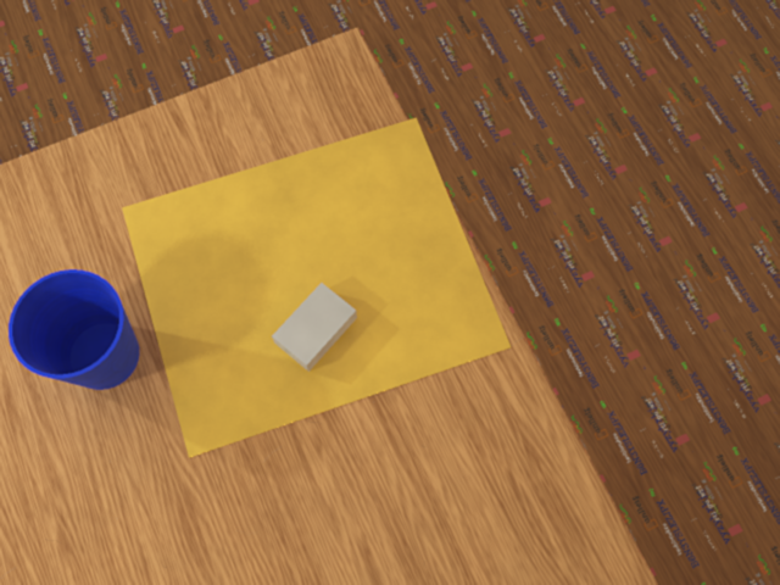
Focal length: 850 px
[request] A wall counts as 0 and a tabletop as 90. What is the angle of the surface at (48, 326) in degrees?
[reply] 8°
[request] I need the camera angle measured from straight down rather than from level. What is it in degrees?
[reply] 20°
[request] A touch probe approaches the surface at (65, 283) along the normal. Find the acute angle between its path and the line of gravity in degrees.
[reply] 82°
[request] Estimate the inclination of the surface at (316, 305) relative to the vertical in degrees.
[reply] 90°
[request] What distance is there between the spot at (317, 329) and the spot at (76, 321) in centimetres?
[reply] 21.2 cm
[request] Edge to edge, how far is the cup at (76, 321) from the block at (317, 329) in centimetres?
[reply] 11.7 cm
